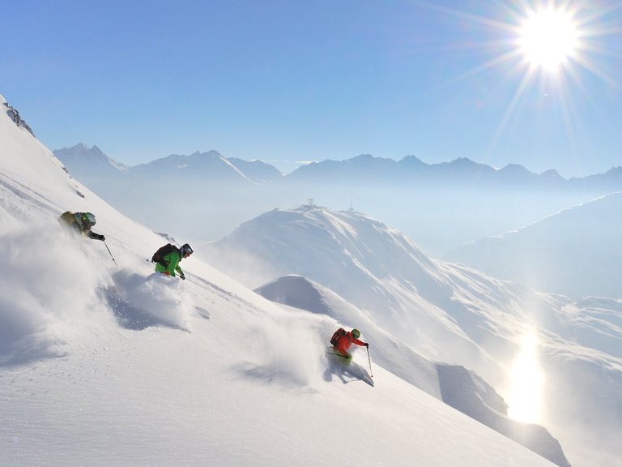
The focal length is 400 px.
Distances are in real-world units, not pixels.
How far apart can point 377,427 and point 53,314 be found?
6.84 metres

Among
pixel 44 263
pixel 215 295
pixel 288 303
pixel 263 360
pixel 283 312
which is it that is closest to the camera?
pixel 44 263

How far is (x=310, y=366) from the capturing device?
11040mm

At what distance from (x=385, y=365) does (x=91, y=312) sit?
4579cm

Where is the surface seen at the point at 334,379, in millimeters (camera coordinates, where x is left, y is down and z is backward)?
(-631, 4203, -11663)

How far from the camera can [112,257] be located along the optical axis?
11.9 m

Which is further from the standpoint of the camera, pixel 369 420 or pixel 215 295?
pixel 215 295

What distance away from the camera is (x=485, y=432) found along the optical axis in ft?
47.7

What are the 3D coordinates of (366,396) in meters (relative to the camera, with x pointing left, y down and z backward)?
(-1.53, 4.61, -11.55)

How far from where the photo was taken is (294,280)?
2642 inches

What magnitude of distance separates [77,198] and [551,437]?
184ft

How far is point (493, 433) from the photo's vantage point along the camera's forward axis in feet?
50.8

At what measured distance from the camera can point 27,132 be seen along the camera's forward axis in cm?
4570

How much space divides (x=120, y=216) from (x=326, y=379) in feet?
94.2

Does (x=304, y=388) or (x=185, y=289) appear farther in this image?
(x=185, y=289)

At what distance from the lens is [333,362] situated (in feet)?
43.7

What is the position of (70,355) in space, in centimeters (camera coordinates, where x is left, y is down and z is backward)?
(391, 198, -617)

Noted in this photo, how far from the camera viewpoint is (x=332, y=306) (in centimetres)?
6105

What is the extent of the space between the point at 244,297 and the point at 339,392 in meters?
11.5

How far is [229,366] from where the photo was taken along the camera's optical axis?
8810mm

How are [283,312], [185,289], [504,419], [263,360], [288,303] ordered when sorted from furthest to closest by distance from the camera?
[288,303], [504,419], [283,312], [185,289], [263,360]

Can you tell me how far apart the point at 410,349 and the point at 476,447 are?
5238cm
